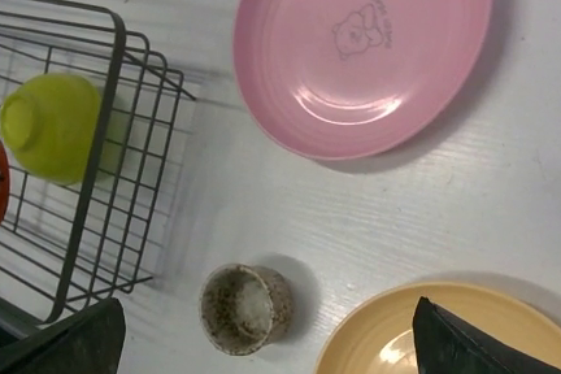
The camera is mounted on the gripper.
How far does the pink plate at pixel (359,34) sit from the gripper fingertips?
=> approximately 304 mm
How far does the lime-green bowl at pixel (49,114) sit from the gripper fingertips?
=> approximately 400 mm
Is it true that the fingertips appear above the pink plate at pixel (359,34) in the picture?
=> no
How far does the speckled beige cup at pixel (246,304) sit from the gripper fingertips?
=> approximately 290 mm
